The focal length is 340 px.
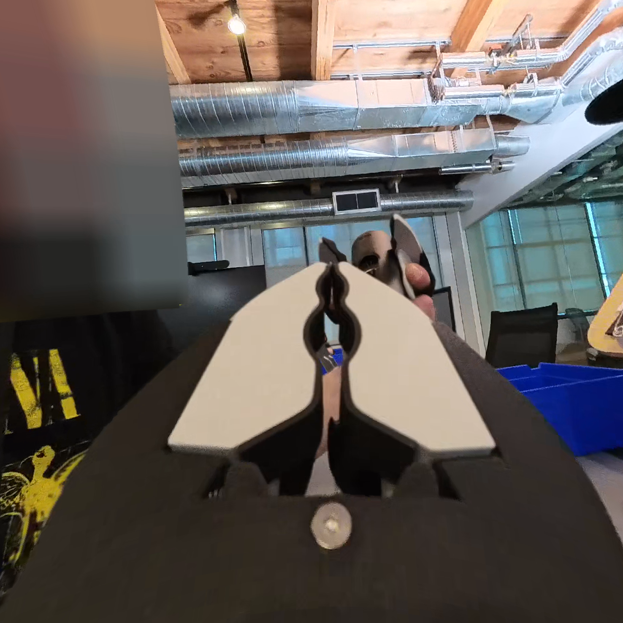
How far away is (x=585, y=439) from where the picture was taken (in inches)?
18.57

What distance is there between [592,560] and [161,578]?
0.060 metres

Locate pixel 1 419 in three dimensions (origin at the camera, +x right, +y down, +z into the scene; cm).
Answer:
(-27.8, 9.4, 33.4)

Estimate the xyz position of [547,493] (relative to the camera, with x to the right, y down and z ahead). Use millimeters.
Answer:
(40, 30, 57)

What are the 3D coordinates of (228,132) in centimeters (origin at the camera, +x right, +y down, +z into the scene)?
(-71.4, -157.8, 291.7)

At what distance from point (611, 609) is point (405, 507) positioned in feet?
0.093

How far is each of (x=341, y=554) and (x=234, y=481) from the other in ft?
0.070

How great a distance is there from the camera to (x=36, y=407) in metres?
0.364

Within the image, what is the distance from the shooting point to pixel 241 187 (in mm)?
4868

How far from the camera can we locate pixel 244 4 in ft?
7.847

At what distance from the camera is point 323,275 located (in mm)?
116

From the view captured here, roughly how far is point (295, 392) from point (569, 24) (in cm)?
432.8

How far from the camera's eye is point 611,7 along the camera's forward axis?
212.0 centimetres

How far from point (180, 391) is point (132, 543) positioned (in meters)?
0.030

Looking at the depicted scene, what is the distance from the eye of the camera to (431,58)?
118.15 inches

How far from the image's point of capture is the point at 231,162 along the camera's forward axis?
11.072 feet

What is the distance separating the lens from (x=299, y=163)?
3437 millimetres
